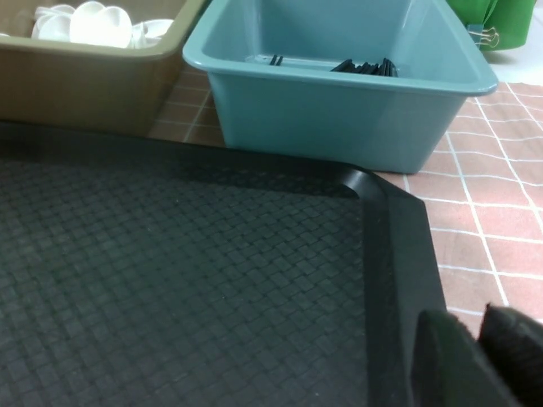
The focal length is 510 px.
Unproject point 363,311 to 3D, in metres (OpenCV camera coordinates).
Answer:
(0.057, 0.067, 0.315)

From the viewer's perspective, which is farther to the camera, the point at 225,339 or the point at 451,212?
the point at 451,212

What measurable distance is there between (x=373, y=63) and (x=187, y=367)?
0.481m

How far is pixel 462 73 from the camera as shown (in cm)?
42.0

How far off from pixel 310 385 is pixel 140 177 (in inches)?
8.72

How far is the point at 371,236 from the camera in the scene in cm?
37.0

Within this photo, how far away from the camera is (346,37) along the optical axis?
0.625 metres

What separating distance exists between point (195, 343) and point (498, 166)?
0.336 meters

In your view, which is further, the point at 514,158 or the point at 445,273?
the point at 514,158

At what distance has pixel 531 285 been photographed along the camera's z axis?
0.350 metres

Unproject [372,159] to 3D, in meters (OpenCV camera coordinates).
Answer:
(0.087, -0.038, 0.440)

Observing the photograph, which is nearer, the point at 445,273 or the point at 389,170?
the point at 445,273

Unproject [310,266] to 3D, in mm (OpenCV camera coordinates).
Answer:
(26, 42, 343)

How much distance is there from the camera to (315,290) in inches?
12.80

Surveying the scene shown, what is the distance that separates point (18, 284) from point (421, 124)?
0.996 ft

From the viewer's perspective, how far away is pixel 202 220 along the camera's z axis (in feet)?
1.228

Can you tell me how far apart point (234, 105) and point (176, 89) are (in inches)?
6.43

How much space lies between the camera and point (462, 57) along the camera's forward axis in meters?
0.432

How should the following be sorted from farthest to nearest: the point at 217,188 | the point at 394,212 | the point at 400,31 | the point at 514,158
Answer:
1. the point at 400,31
2. the point at 514,158
3. the point at 217,188
4. the point at 394,212

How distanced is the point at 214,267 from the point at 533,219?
0.262m

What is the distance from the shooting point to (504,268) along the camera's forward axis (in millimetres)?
363

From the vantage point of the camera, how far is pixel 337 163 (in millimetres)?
430

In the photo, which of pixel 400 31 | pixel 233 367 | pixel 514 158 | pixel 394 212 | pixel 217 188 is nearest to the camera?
pixel 233 367
